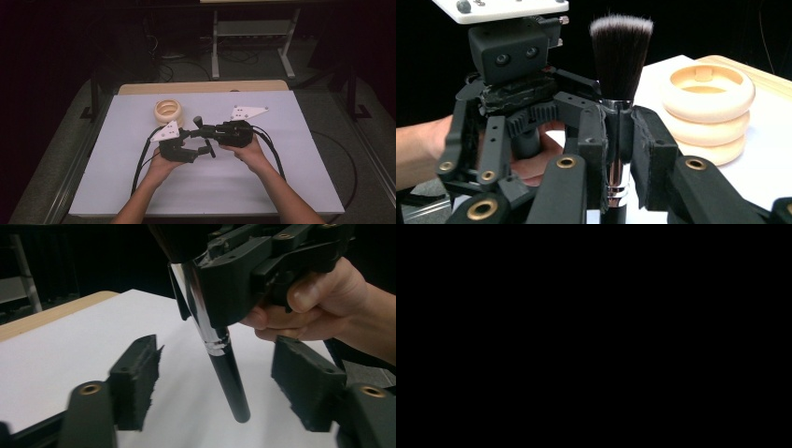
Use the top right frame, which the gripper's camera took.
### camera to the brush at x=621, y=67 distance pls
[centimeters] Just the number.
8

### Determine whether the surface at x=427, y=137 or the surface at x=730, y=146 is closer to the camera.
surface at x=427, y=137

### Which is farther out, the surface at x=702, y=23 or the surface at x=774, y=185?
surface at x=702, y=23

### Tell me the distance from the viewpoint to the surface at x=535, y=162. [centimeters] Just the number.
20

